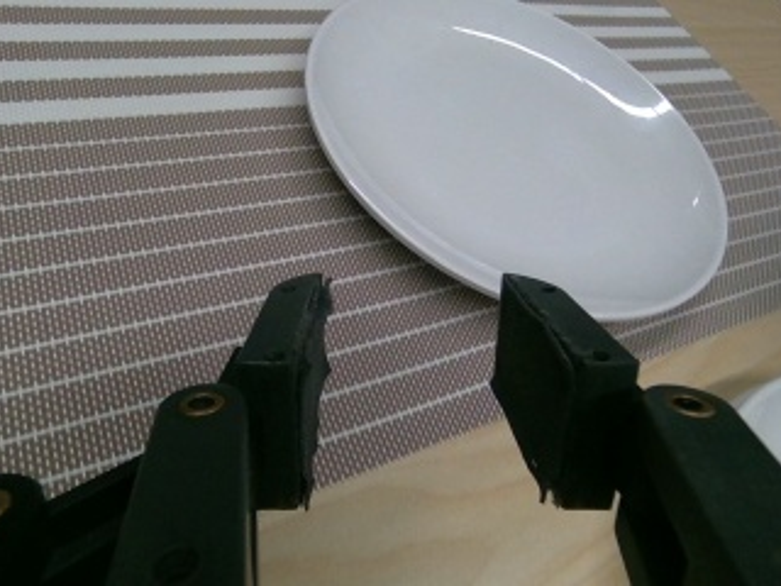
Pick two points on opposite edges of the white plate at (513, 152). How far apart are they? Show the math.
Physical size ≈ 19.8 cm
Edge pixels: (318, 30), (711, 276)
Apparent size = √((711 − 318)² + (276 − 30)²) = 464 px
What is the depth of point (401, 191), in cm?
21.7
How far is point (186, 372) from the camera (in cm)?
15.9
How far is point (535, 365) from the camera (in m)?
0.085
